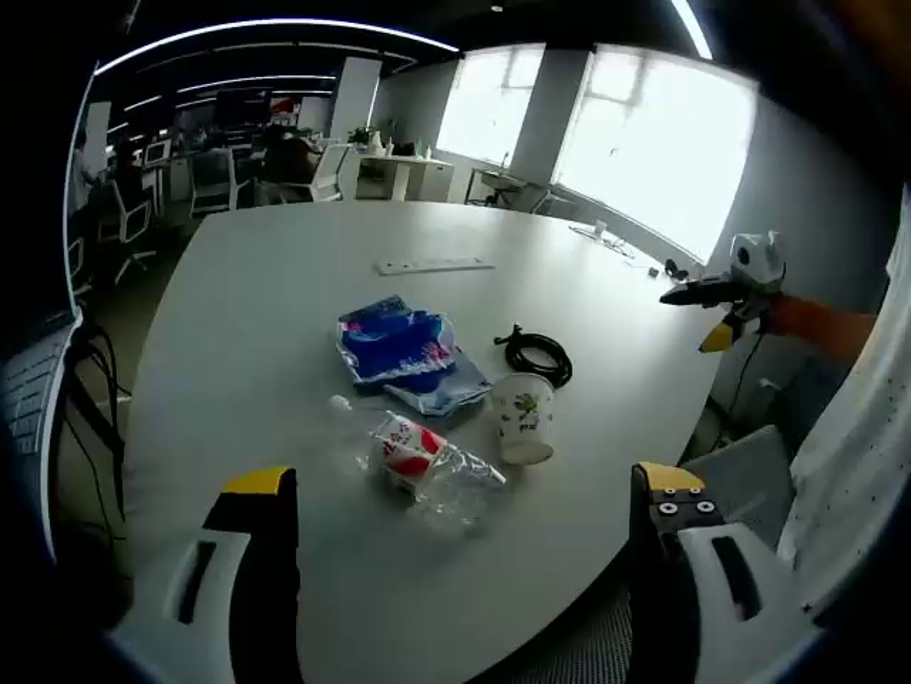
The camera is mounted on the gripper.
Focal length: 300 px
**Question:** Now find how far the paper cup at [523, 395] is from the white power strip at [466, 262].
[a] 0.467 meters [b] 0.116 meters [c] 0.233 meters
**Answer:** [a] 0.467 meters

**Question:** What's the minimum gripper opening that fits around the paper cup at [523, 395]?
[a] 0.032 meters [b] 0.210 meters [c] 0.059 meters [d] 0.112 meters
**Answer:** [c] 0.059 meters

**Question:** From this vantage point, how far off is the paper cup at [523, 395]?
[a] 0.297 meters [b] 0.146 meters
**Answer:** [a] 0.297 meters

